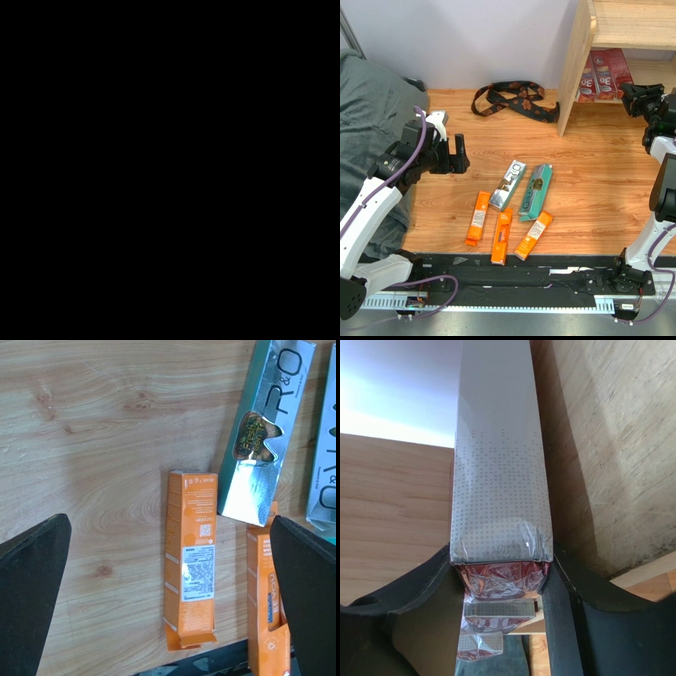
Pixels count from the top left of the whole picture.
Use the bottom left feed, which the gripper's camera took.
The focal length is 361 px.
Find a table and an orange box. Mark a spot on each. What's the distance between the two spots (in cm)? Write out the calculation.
Table: at (20, 402), depth ≈ 32.7 cm
Orange box: at (191, 556), depth ≈ 34.1 cm
Offset across the image ≈ 21.2 cm
Depth offset = 34.1 − 32.7 = 1.4 cm
Straight-line distance = √(offset across the image² + depth offset²) = √(21.2² + 1.4²) = 21.2 cm
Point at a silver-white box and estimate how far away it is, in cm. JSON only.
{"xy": [265, 435], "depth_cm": 34.4}
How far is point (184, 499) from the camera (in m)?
0.33
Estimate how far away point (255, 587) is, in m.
0.37
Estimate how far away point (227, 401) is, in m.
0.38
